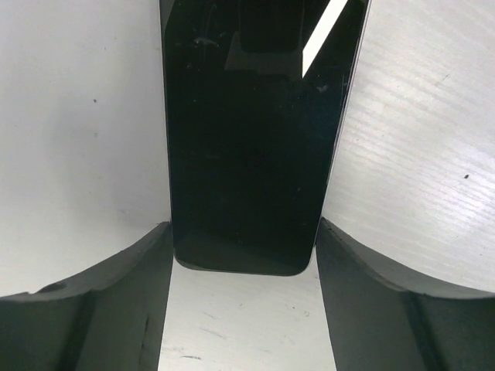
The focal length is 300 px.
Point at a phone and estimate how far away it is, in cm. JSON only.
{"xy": [258, 69], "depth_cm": 10.9}
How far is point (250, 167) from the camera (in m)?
0.130
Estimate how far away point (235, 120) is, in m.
0.120
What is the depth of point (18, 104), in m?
0.128
